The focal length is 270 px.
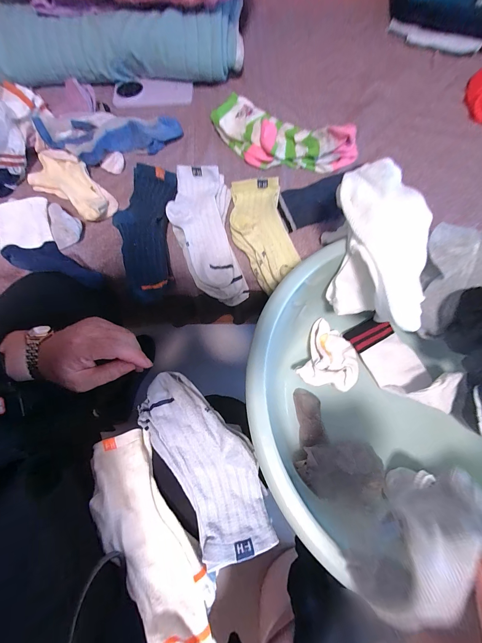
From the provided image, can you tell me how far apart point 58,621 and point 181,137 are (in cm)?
63.9

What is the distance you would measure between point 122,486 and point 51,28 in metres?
0.79

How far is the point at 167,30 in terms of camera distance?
0.51 m

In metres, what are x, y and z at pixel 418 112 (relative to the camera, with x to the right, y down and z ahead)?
(0.350, -0.413, 0.534)

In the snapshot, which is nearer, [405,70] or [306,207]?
[306,207]

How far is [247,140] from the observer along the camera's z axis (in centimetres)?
46.9

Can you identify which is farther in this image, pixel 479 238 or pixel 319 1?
pixel 319 1

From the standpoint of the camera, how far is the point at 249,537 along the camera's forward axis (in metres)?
0.26

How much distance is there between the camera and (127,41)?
50.5cm

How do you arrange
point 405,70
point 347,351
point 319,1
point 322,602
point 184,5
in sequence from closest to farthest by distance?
1. point 322,602
2. point 347,351
3. point 184,5
4. point 405,70
5. point 319,1

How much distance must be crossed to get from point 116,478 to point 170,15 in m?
0.75

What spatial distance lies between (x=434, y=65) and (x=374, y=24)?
0.18 meters

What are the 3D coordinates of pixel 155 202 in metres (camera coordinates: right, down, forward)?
(-0.133, -0.185, 0.421)

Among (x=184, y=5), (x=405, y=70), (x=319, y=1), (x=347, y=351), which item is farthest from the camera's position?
(x=319, y=1)

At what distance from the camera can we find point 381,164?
12.86 inches

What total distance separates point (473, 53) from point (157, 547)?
3.365 ft

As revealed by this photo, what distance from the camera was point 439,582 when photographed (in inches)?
5.79

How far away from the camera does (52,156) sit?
0.47 meters

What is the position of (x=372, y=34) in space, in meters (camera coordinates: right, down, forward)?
(0.297, -0.647, 0.610)

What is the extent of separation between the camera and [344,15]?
636 mm

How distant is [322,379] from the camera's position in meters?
0.40

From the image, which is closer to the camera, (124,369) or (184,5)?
(124,369)

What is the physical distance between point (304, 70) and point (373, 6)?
0.32 meters
